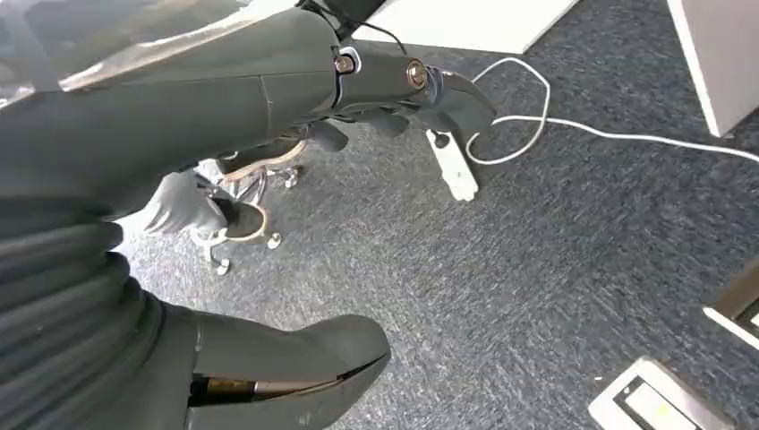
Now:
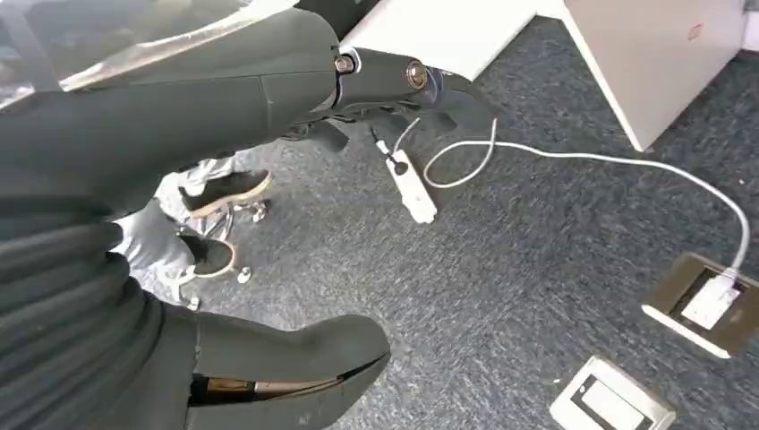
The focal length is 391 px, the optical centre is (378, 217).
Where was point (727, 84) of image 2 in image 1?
out of view
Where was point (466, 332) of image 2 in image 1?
[502, 318]
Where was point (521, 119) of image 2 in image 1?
[578, 94]
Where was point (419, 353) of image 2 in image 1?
[450, 335]
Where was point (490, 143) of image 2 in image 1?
[540, 119]
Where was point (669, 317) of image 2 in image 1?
[735, 323]
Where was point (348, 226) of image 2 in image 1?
[382, 198]
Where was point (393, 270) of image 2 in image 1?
[427, 248]
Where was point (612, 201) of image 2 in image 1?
[678, 190]
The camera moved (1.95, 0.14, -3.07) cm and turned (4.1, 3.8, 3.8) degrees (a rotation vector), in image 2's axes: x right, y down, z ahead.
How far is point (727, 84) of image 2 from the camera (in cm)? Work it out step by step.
Same point in image 1: out of view, so can't triangulate
Estimated depth ~ 65.6 cm
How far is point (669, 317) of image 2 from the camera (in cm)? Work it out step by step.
Same point in image 1: (735, 323)
Lens distortion: small
Without the rotation = (735, 323) rotated by (-4.1, -3.8, -3.8) degrees = (703, 324)
Parallax in x = 703 - 669 = 34 px
Pixels from centre = 703 - 378 = 325 px
Depth = (focal length * move right - pixels from centre * move ahead) / parallax = (391 * 1.95 - 325 * (-3.07)) / 34 = (762.45 - (-997.75)) / 34 = 1760.2 / 34 = 51.8 cm
